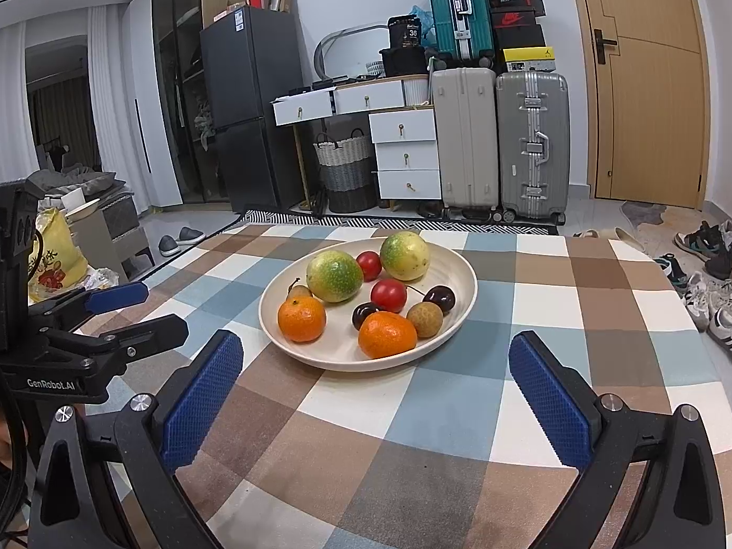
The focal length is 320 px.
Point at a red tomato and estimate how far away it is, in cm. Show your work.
Pixel: (388, 295)
Edge pixels: (373, 286), (405, 302)
Apparent size = √((405 − 373)² + (302 − 286)²) = 36 px
True size ≈ 3.5 cm
Distance from the camera = focal length × true size / apparent size = 320 × 3.5 / 36 = 31.1 cm
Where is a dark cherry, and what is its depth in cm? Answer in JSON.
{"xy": [441, 295], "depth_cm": 29.6}
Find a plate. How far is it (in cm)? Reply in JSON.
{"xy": [335, 350], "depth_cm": 28.0}
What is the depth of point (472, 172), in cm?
180.3
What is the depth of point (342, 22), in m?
2.187
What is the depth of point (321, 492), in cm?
15.8
